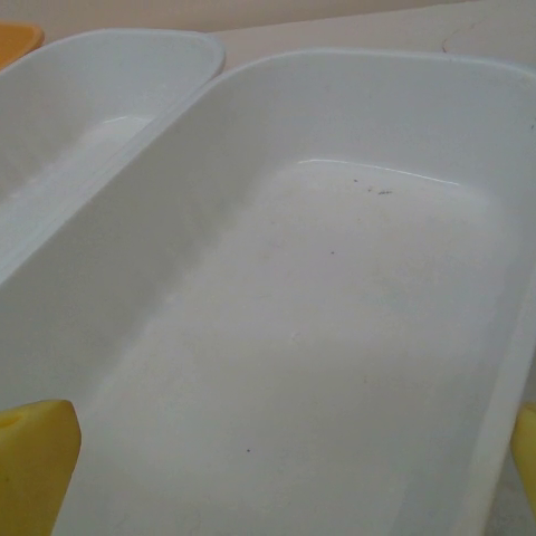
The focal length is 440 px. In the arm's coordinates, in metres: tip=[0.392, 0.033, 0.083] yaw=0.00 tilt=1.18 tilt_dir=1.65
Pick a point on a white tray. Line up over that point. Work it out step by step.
White tray: pixel (285, 318)
Going straight down, the gripper lands at: (331, 499)
Gap right in the image ~ -0.016 m
Gap up in the image ~ 0.072 m
Image right, in the arm's axes = (cos(yaw), sin(yaw)) = (cos(0.00), sin(0.00)) = (1.000, 0.000)
Image up, in the arm's axes = (-sin(yaw), cos(yaw)) = (0.000, 1.000)
Move = gap right * image right + gap up * image up = -0.016 * (1.000, 0.000) + 0.072 * (0.000, 1.000) = (-0.016, 0.072) m
New position = tip + move = (0.392, 0.033) + (-0.016, 0.072) = (0.376, 0.105) m
Distance to move = sqrt((-0.016)**2 + 0.072**2) = 0.074 m
Lined up to begin with (within 0.02 m)? 0.074 >= 0.02, so no
